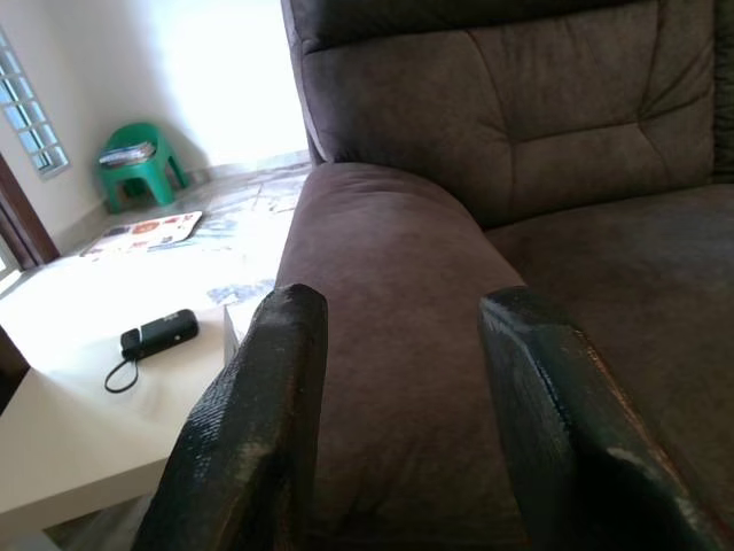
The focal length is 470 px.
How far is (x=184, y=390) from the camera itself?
0.659 m

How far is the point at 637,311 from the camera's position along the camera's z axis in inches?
18.94

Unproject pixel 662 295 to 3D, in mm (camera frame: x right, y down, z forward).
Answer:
(315, 27, 492)

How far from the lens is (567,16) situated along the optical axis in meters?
0.733

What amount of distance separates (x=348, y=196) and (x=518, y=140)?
31.8 cm

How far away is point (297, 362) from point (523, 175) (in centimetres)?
74.6

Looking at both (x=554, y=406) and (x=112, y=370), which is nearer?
(x=554, y=406)

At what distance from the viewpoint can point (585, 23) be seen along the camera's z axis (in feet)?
2.412

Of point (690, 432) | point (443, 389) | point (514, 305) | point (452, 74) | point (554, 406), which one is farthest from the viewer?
point (452, 74)

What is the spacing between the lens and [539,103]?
0.727 m

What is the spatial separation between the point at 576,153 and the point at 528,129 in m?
0.094

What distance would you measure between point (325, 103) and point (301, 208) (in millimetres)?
193

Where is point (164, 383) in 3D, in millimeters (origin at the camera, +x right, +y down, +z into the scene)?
(-306, 169, 680)

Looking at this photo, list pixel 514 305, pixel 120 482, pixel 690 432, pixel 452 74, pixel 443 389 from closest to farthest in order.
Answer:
pixel 514 305, pixel 443 389, pixel 690 432, pixel 120 482, pixel 452 74

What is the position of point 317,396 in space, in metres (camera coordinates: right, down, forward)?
(-0.009, 0.022, 0.079)

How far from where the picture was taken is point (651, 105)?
76.9 centimetres

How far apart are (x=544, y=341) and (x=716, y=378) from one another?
0.444 metres

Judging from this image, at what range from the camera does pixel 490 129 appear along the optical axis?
0.721 metres

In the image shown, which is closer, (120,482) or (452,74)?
(120,482)

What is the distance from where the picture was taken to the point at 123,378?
2.290 feet

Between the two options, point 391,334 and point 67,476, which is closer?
point 391,334

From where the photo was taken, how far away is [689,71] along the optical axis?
0.770 meters

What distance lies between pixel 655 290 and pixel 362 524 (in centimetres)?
41.3
